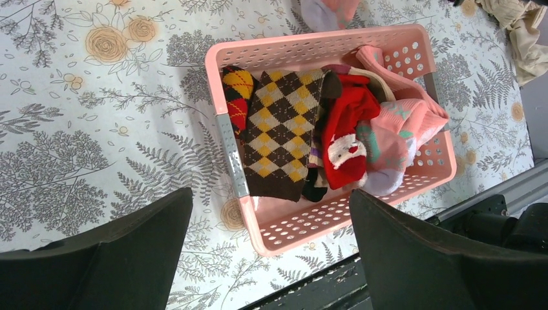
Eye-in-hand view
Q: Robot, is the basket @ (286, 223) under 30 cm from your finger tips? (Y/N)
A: Y
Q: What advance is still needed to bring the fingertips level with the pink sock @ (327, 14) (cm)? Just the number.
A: 29.1
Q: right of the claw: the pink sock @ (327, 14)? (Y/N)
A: Y
